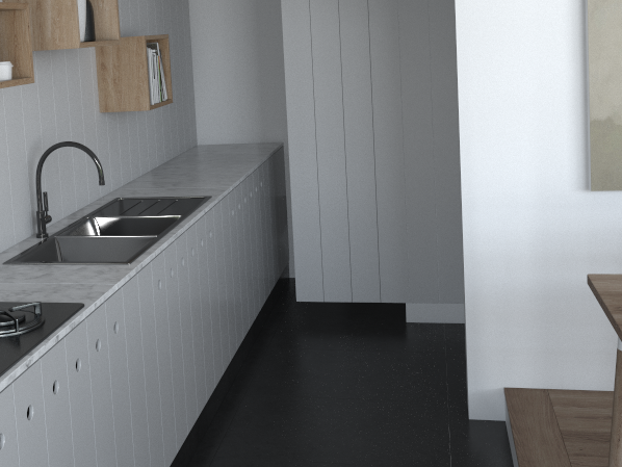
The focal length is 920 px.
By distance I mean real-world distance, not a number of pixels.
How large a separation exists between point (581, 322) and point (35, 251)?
2114 millimetres

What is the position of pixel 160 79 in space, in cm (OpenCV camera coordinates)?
(-72, -73, 432)

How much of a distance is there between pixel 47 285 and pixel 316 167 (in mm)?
2466

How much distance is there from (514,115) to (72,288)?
186 centimetres

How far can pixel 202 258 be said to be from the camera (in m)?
3.78

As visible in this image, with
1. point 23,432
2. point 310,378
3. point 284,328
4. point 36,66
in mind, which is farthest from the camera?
point 284,328

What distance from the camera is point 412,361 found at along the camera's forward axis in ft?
15.0

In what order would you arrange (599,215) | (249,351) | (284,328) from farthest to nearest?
1. (284,328)
2. (249,351)
3. (599,215)

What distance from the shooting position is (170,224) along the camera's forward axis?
374 cm

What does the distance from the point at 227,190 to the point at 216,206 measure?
22 cm

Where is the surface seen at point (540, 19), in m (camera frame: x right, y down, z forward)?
(0.86, -0.81, 3.55)

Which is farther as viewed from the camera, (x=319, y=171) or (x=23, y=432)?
(x=319, y=171)

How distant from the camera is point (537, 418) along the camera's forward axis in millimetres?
3608

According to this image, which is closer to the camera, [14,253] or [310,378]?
[14,253]

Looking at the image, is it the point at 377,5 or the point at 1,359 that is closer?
the point at 1,359

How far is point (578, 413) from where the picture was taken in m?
3.65

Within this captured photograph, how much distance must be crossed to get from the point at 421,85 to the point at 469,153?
4.05 ft

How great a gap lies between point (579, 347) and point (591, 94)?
3.27ft

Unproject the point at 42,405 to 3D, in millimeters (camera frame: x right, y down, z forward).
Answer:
(-646, 415, 2217)

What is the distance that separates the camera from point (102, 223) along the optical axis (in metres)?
3.77

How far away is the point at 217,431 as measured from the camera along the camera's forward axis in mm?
3862

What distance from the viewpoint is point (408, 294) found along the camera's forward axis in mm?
5112

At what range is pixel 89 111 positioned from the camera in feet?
13.3
